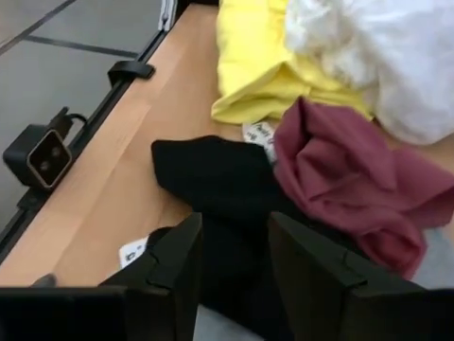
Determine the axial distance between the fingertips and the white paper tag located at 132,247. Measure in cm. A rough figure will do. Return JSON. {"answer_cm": 12}
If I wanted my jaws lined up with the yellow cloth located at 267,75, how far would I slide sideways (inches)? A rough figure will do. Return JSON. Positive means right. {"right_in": 2}
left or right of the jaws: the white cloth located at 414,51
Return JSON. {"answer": "right"}
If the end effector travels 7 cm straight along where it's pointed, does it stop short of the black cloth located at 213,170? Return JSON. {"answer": true}
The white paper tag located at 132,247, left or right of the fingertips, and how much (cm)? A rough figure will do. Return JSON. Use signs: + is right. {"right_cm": -7}
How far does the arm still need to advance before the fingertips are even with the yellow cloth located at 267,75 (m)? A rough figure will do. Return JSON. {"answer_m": 0.25}
